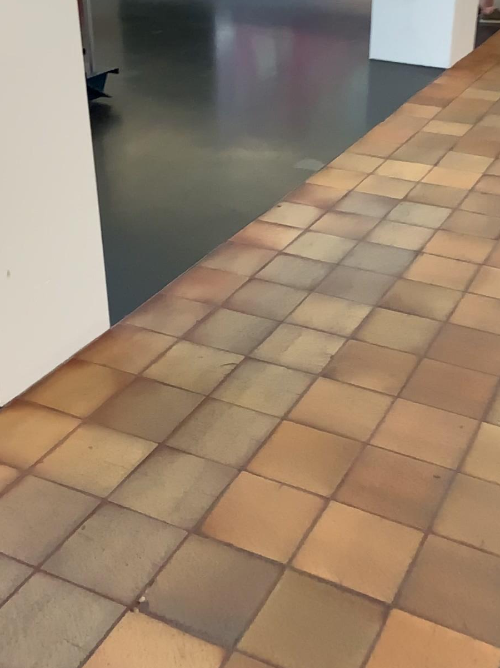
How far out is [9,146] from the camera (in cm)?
237

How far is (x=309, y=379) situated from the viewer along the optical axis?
8.90 ft

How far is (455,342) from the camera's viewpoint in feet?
9.46

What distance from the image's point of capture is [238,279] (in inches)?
129

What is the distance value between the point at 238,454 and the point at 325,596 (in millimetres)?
533

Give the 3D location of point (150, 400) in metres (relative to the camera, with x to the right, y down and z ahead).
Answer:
(-0.29, 0.19, 2.63)

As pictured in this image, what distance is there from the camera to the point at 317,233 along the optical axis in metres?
3.63

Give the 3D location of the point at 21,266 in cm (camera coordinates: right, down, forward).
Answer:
(-65, -19, 255)

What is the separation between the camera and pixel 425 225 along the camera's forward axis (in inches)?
145

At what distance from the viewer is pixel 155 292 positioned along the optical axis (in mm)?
3204

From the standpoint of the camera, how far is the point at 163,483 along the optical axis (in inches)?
91.2

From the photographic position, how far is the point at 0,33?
224 cm

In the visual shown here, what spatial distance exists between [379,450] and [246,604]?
0.63 metres

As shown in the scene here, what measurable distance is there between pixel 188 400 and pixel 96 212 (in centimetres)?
135

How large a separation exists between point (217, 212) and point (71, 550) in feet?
6.56

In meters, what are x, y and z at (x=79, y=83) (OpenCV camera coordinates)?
(-0.50, -0.73, 2.58)
